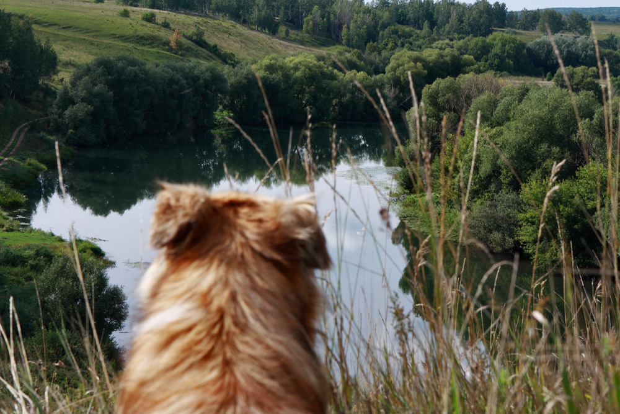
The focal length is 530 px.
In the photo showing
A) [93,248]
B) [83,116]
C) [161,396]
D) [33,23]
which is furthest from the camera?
[33,23]

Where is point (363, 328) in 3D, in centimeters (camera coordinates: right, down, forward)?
(33, 74, 320)

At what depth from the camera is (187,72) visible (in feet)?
137

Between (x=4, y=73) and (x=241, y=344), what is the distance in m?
39.5

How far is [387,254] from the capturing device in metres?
2.39

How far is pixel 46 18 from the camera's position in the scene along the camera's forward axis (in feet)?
195

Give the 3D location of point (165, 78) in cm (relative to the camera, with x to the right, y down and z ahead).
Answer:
(-1060, -939, 3844)

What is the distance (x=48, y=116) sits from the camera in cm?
3462

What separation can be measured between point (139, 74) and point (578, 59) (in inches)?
1781

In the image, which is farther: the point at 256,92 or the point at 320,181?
the point at 256,92

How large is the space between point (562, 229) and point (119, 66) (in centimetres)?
3757

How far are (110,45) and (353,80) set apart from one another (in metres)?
62.3

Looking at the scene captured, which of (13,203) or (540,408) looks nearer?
(540,408)

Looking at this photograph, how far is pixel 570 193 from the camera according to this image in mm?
17594

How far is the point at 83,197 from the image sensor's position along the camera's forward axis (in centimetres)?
2517

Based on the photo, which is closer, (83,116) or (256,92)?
(83,116)

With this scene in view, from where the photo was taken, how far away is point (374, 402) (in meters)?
1.72

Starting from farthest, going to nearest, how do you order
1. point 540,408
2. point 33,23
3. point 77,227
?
point 33,23 > point 77,227 > point 540,408

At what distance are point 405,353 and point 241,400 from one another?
3.66 feet

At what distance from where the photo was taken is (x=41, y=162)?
2872 cm

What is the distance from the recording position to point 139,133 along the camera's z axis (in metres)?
38.5

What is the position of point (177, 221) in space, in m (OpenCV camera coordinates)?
(-0.24, 0.03, 0.95)

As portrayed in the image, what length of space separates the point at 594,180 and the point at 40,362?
712 inches
